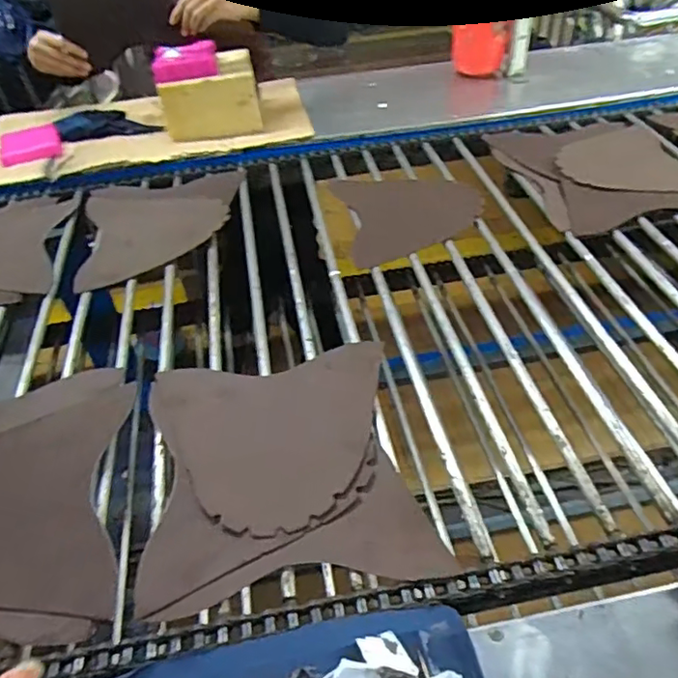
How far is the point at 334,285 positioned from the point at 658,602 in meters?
0.521

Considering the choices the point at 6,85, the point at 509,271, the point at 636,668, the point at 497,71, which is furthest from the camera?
the point at 6,85

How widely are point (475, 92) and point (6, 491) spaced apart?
112.6cm

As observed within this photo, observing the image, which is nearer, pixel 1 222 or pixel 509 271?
pixel 509 271

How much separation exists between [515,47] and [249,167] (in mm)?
616

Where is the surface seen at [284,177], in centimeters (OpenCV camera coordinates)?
(-9.4, -27.9, 102.8)

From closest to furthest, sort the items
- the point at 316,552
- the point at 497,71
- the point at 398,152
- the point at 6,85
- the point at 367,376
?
the point at 316,552 < the point at 367,376 < the point at 398,152 < the point at 497,71 < the point at 6,85

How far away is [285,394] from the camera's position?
0.668 meters

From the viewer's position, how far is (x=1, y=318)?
32.31 inches

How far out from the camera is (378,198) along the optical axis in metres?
0.965

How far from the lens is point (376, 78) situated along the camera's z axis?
4.298 feet

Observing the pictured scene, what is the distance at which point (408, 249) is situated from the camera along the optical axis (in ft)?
2.813

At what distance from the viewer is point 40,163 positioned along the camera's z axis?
106.8cm

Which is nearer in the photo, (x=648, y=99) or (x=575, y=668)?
(x=575, y=668)

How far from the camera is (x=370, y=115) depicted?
1.186 meters

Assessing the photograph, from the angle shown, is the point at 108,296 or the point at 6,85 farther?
the point at 6,85

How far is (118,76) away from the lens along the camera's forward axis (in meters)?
1.563

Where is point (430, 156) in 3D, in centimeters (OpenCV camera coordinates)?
(16.1, -32.1, 105.3)

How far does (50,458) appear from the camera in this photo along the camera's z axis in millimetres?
605

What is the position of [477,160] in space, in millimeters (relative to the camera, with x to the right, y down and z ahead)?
(238, -306, 1024)

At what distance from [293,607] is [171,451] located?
0.675 feet

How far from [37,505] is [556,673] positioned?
1.567 ft

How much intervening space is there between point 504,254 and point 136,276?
520mm
